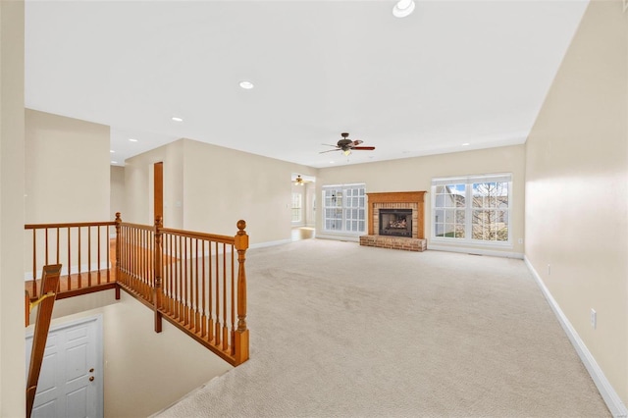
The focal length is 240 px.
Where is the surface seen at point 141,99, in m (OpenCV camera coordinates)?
(-2.42, -1.54, 3.41)

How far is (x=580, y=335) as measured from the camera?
203 cm

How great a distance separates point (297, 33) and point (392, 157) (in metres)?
5.78

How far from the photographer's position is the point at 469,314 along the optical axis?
275 centimetres

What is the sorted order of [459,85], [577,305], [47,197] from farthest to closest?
[47,197] → [459,85] → [577,305]

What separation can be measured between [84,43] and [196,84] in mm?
1000

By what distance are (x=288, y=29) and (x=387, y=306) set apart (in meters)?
3.06

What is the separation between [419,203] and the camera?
22.9 feet

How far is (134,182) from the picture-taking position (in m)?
7.16

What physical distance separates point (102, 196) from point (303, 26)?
4.62m

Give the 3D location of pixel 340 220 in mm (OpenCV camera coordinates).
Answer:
(988, 413, 8891)

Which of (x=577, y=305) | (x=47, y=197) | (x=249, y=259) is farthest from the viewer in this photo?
(x=249, y=259)

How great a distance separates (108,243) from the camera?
4336 mm

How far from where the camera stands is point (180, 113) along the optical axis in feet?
12.8

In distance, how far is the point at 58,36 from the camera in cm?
212

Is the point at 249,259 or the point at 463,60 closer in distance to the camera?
the point at 463,60

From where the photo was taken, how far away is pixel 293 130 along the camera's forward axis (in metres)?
4.70

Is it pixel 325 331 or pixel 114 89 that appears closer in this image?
pixel 325 331

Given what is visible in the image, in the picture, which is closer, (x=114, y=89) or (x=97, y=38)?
(x=97, y=38)

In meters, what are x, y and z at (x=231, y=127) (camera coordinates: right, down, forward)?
(-1.56, -1.54, 4.56)

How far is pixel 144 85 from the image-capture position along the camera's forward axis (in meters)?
3.01

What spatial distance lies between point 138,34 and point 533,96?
181 inches

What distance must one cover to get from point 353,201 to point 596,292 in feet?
22.9
